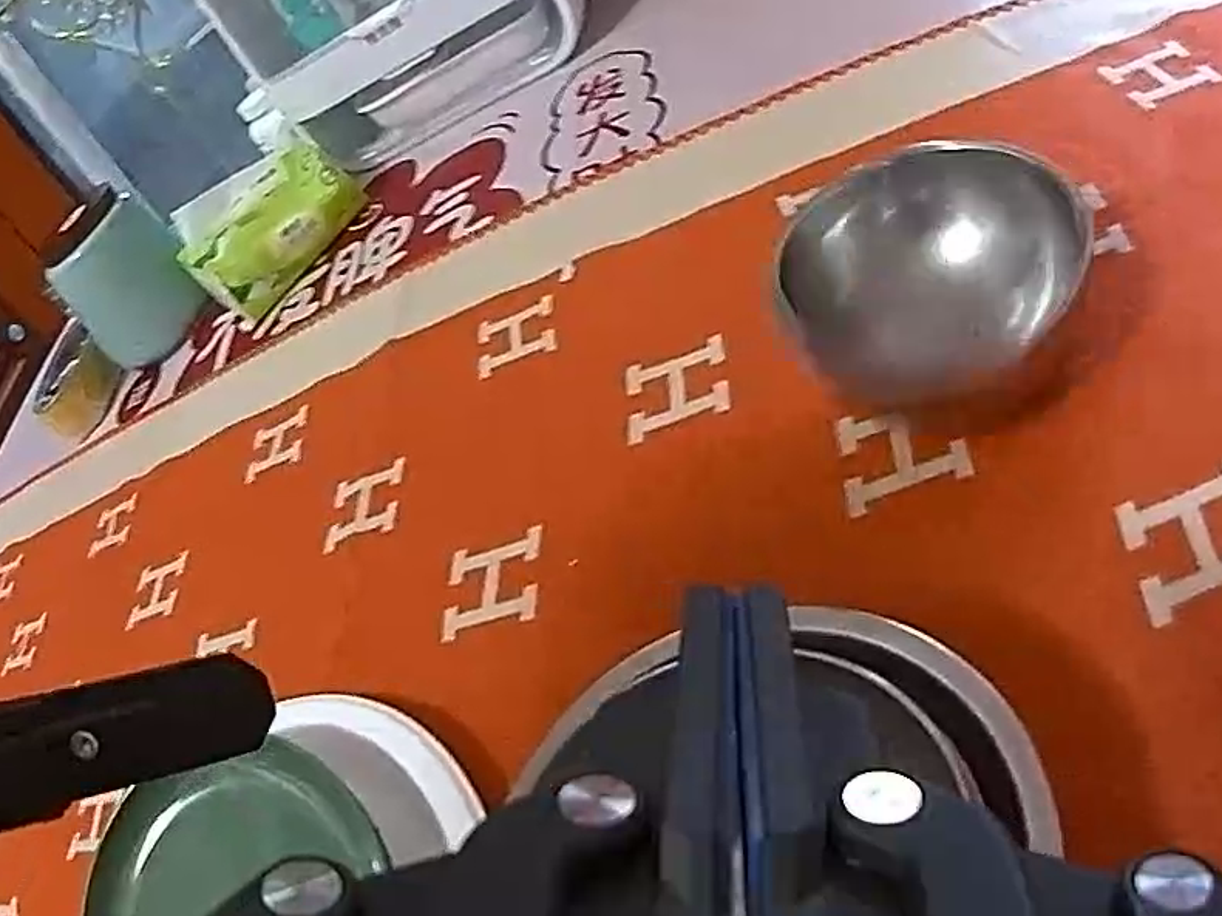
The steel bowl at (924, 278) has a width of 10.6 cm.
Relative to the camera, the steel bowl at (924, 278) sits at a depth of 33.1 cm.
